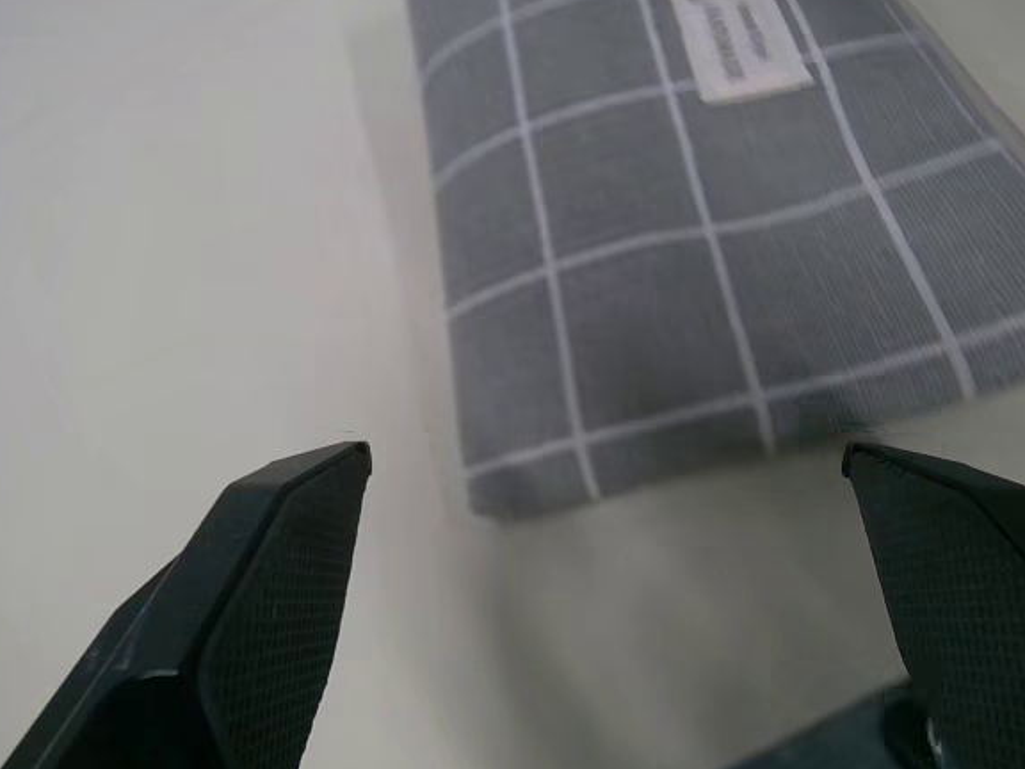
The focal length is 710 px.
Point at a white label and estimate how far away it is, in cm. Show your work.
Pixel: (742, 48)
Endpoints: (685, 46), (782, 17)
Apparent size = √((782 - 685)² + (46 - 17)²) = 101 px
Real size ≈ 2.4 cm
Distance from the camera = focal length × real size / apparent size = 710 × 2.4 / 101 = 16.9 cm
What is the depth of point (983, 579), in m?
0.07
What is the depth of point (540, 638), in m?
0.13
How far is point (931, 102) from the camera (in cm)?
15.1
